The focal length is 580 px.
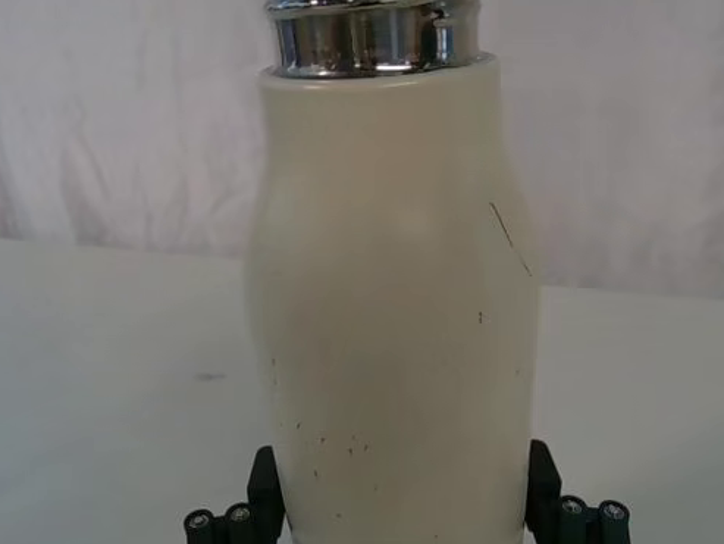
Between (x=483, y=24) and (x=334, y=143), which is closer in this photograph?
(x=334, y=143)

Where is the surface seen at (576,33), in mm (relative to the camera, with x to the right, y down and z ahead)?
(157, -174, 416)

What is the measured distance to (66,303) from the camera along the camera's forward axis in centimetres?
48.5

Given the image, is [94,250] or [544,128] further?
[94,250]

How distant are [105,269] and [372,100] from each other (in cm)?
50.4

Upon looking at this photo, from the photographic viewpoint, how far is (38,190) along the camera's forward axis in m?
0.660

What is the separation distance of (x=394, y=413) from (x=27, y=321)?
0.439 metres

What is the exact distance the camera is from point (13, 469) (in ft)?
1.020

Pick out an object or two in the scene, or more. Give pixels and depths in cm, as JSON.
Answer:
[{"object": "thermos", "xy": [391, 322], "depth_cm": 11.2}]

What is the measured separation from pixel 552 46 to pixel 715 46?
11.0 centimetres

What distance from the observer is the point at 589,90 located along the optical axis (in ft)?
1.410

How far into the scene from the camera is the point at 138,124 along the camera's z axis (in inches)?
22.71

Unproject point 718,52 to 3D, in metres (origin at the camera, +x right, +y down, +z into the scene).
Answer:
(0.249, -0.154, 0.394)

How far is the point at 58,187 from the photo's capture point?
65.0 cm

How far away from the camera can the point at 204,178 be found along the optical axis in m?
0.579

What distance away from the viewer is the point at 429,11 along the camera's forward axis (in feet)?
0.333

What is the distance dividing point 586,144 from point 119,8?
16.86 inches

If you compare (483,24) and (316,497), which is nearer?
(316,497)
